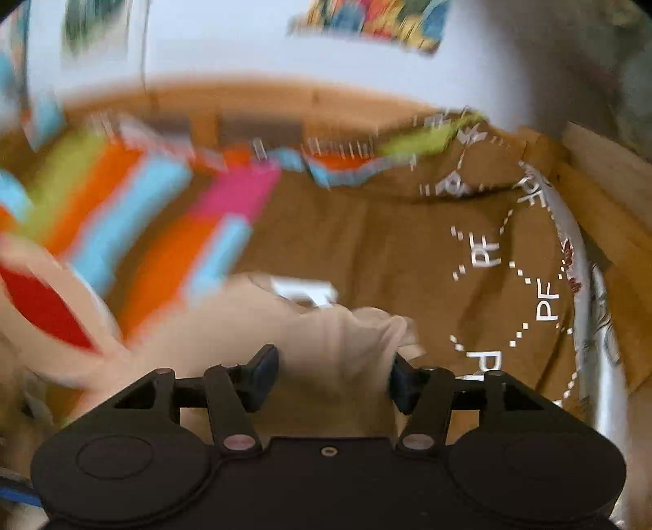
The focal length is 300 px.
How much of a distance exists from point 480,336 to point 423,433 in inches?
6.52

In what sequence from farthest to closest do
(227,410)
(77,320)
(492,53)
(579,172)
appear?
(492,53) → (579,172) → (77,320) → (227,410)

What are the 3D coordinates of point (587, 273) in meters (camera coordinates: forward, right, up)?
(0.231, 0.267, 0.008)

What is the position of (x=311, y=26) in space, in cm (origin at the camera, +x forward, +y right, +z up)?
(34.7, -3.0, 39.4)

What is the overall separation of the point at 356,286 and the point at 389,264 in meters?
0.034

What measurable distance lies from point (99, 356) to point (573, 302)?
0.433 meters

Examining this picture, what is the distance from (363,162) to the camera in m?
0.338

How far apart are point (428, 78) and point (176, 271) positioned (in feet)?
1.442

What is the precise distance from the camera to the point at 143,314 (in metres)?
0.252

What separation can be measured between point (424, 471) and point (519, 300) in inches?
7.69

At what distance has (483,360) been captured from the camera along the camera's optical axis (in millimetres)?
191

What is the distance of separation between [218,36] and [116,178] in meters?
0.292

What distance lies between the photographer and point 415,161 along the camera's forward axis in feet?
1.005

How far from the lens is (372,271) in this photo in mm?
262

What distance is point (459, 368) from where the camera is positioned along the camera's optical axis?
0.194 m

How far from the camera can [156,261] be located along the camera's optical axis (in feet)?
0.934

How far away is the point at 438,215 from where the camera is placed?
10.44 inches

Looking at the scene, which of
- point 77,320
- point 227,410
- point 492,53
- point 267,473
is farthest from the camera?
point 492,53

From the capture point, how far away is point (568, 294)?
197mm

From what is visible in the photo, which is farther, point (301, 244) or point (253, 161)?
point (253, 161)

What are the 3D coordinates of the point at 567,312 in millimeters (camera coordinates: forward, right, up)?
(191, 193, -25)

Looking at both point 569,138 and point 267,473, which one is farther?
point 569,138
